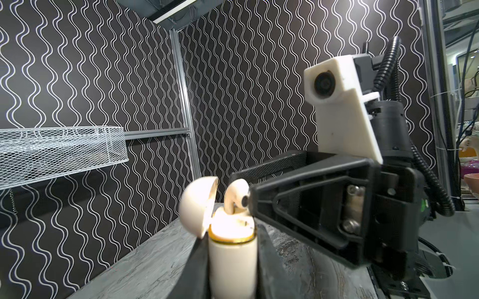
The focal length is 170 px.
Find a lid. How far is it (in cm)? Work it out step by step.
Pixel: (198, 195)
Endpoints: (190, 232), (202, 177)
Span in the image = sqrt((202 - 190)^2 + (232 - 177)^2) = 56 px
Actual span ≈ 2.5 cm
Distance = focal length * actual span / span in the image = 170 * 2.5 / 56 = 7.6 cm
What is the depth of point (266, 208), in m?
0.09
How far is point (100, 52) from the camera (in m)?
0.63
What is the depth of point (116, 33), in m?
0.69
